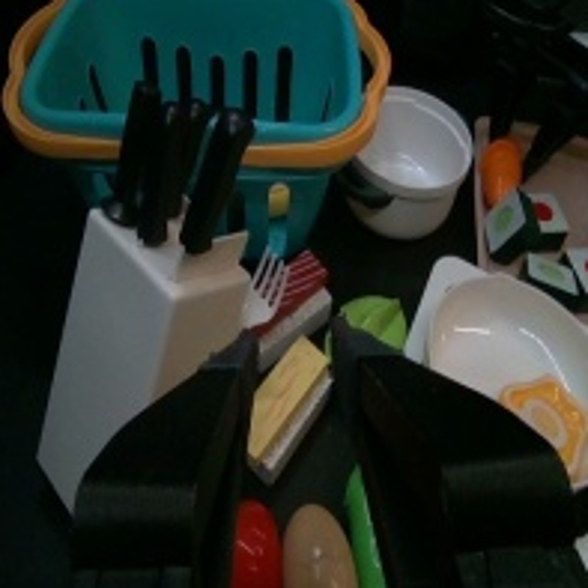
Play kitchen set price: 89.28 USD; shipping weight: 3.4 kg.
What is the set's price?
89.28 USD
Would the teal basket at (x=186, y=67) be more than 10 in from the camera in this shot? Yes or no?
Yes.
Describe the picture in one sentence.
A dark gripper reaches over toy kitchen items on a black surface, including a basket, a knife block, a white pot, a pan and pretend food.
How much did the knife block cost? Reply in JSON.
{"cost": null, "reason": "The price can't be told from the photo."}
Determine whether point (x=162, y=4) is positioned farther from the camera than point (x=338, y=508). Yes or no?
Yes.
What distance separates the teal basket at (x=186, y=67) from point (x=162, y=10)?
Roughly 1.8 in.
